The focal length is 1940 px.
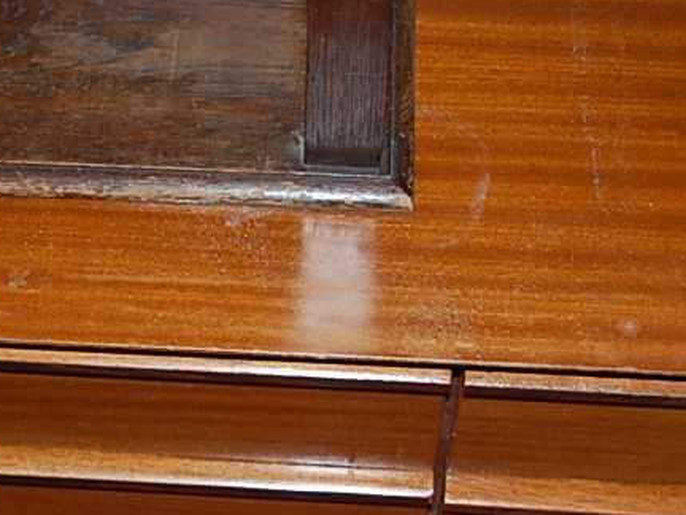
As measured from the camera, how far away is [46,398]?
125 cm

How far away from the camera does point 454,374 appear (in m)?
1.22

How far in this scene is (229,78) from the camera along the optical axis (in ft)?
4.39

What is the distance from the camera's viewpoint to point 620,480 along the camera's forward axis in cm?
132

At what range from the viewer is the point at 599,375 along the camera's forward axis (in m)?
1.21

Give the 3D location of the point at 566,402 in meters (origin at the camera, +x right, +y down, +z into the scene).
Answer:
(0.14, 0.09, 1.23)

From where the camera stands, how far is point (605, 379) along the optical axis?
1.22 meters

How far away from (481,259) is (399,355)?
9cm

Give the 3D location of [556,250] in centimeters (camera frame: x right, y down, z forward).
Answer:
(13, 0, 126)

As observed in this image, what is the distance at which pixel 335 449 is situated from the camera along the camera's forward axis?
130 centimetres

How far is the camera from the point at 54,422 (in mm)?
1279

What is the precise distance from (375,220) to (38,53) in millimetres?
275

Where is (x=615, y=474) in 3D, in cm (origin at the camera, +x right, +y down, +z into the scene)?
(18, 14, 131)

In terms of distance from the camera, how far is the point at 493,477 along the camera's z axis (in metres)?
1.32

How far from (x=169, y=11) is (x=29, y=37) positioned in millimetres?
101

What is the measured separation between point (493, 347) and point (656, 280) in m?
0.12

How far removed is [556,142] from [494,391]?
0.63 feet

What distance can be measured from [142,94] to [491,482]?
1.15ft
